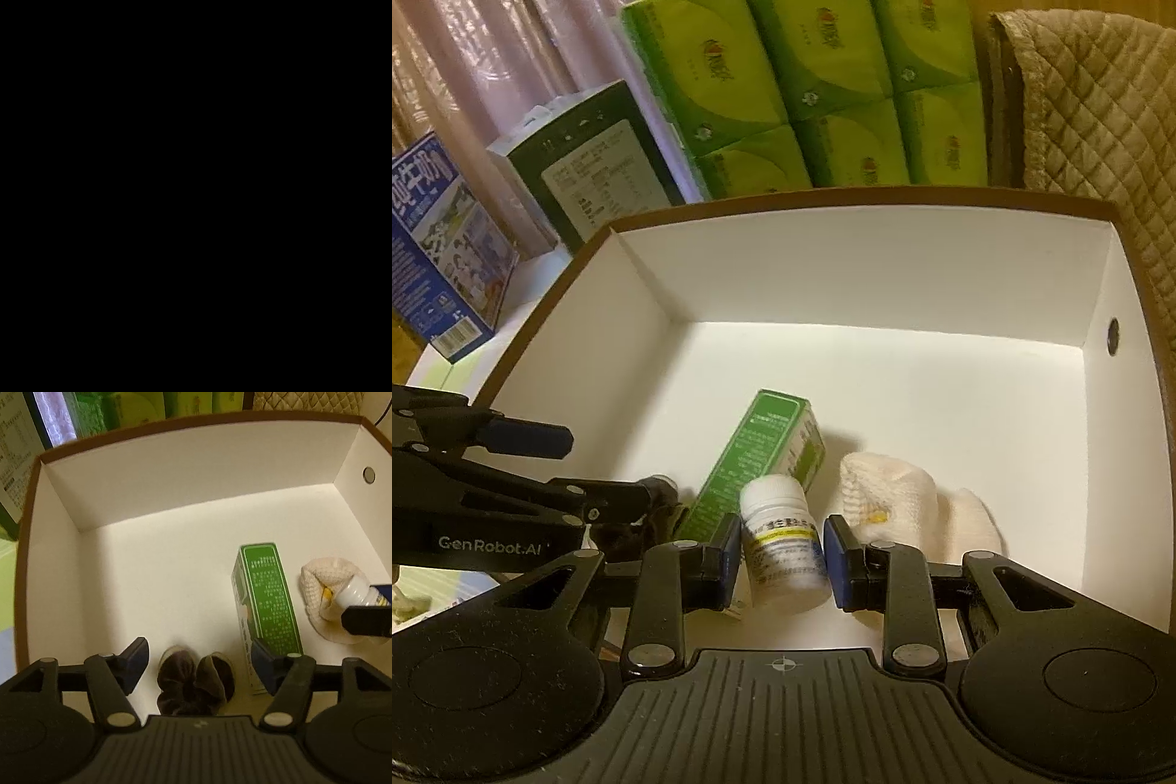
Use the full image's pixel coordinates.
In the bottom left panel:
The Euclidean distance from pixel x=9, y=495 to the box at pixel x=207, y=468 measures 22.8 cm.
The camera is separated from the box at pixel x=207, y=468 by 24.9 cm.
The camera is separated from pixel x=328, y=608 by 21.0 cm.
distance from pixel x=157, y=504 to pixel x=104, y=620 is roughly 13.4 cm
